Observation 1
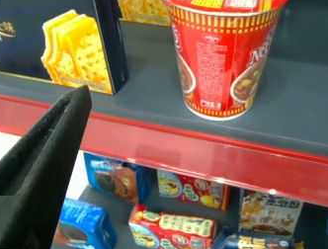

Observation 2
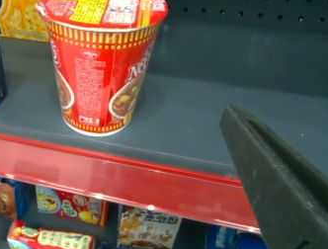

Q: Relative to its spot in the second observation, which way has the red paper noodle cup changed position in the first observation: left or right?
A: Right
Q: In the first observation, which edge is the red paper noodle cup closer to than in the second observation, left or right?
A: Right
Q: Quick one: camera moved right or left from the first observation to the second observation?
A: Right
